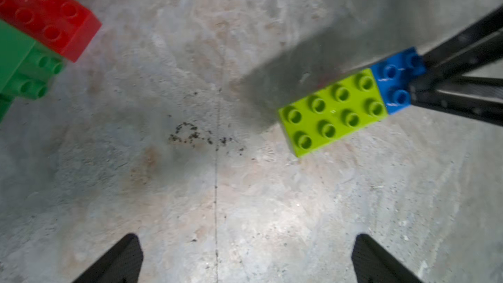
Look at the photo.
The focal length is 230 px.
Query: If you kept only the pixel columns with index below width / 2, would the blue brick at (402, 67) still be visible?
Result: No
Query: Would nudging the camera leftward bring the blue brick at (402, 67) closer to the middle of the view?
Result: No
